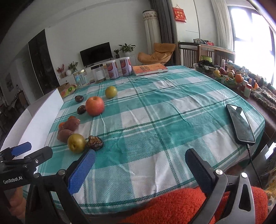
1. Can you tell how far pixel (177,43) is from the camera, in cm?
I'd estimate 185.0 cm.
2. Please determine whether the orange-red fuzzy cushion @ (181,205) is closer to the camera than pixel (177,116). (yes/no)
Yes
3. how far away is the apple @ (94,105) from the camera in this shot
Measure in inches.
12.4 in from the camera.
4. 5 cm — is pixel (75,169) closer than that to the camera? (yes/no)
No
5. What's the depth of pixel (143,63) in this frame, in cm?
Approximately 183.5 cm.
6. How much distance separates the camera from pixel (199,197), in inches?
About 4.0 in.
